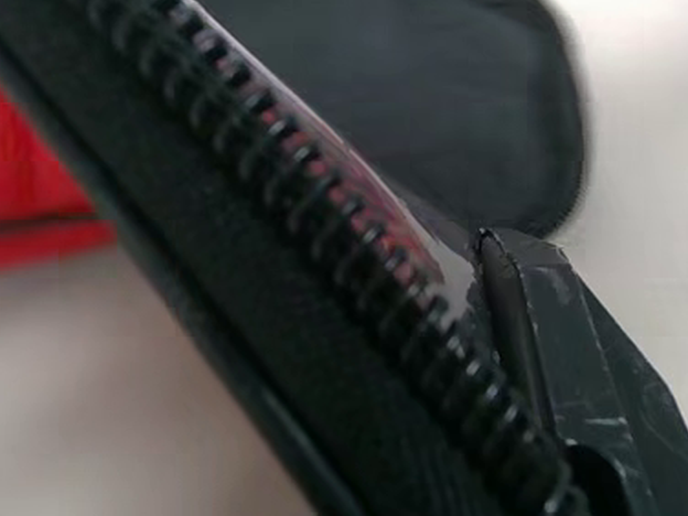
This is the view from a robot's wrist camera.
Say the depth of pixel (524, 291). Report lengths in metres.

0.074 m.

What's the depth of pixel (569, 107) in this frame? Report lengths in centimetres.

17.9 cm.

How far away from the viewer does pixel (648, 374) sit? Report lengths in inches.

2.6 in.

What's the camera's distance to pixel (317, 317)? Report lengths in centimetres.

6.4 cm.

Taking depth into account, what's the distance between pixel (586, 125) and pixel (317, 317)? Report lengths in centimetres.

13.7 cm.

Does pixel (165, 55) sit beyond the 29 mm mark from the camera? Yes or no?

Yes.

